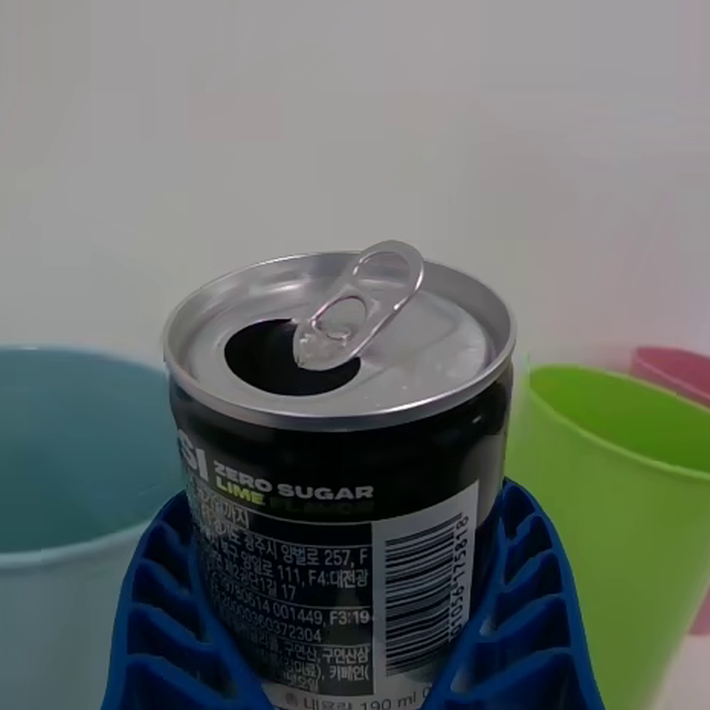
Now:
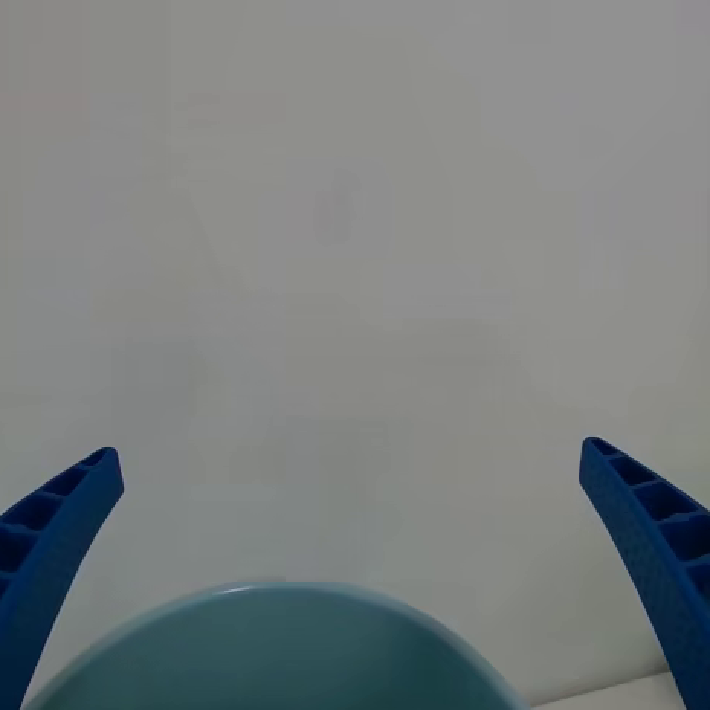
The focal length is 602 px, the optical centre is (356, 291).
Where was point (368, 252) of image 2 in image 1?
[174, 143]
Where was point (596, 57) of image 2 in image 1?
[352, 36]
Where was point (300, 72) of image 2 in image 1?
out of view
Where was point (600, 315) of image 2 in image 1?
[349, 227]
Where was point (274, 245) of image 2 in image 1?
[101, 123]
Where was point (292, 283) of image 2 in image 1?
[113, 155]
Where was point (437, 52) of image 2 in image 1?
[237, 7]
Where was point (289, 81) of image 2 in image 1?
[125, 4]
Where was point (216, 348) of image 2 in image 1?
[46, 195]
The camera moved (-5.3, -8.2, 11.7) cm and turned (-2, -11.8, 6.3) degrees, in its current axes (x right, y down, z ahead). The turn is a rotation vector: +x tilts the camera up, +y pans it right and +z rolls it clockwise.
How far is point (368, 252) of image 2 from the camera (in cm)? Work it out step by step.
Match in image 1: (174, 143)
Lens distortion: small
With the camera's turn undone = (174, 143) rotated by (2, 11.8, -6.3) degrees = (286, 141)
Shift in y = 141 − 252 = -111 px
Pixels from centre = 141 − 291 = -150 px
Depth = (focal length × move down − pixels from centre × move ahead) / shift = (602 × (-8.2) − (-150) × 11.7) / (-111) = (-4936.4 − (-1755)) / (-111) = -3181.4 / (-111) = 28.7 cm
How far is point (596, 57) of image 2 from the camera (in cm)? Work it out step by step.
Match in image 1: (352, 36)
Lens distortion: small
With the camera's turn undone = (352, 36) rotated by (2, 11.8, -6.3) degrees = (448, 2)
Shift in x = 448 − 596 = -148 px
Pixels from centre = 448 − 356 = 92 px
Depth = (focal length × move right − pixels from centre × move ahead) / shift = (602 × (-5.3) − 92 × 11.7) / (-148) = (-3190.6 − 1076.4) / (-148) = -4267 / (-148) = 28.8 cm
